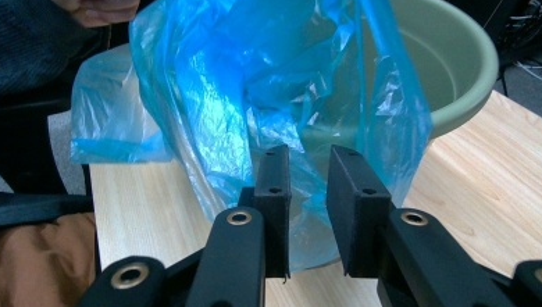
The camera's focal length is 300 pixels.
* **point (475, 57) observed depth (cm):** 17.9
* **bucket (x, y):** (463, 82)
